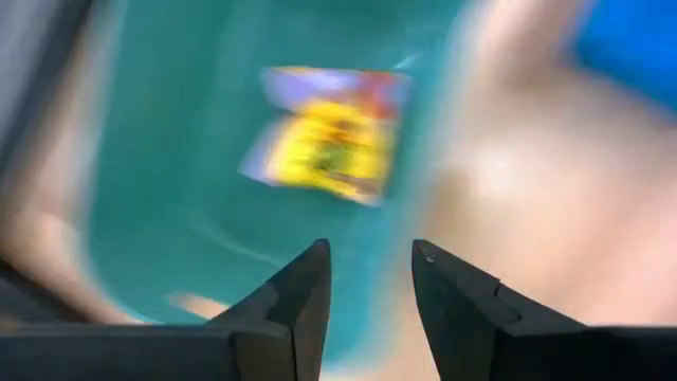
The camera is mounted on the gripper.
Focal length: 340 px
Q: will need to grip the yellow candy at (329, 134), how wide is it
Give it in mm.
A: 71 millimetres wide.
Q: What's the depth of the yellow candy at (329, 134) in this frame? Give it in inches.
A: Depth: 7.5 inches.
